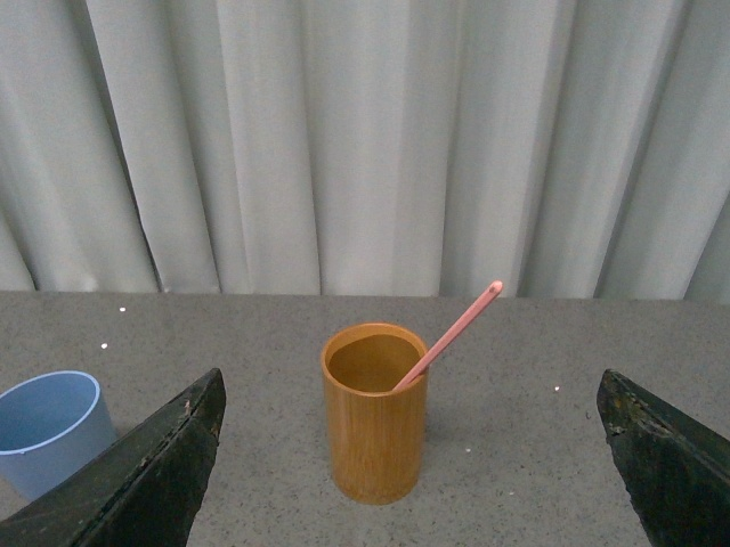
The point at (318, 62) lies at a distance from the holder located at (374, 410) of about 391mm.
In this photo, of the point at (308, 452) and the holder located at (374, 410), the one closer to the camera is the holder located at (374, 410).
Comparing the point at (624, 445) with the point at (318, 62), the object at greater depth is the point at (318, 62).
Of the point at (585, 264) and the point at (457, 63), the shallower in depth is the point at (457, 63).
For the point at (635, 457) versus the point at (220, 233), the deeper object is the point at (220, 233).
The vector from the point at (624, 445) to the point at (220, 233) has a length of 588mm.
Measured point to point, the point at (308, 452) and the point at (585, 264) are 451mm apart.
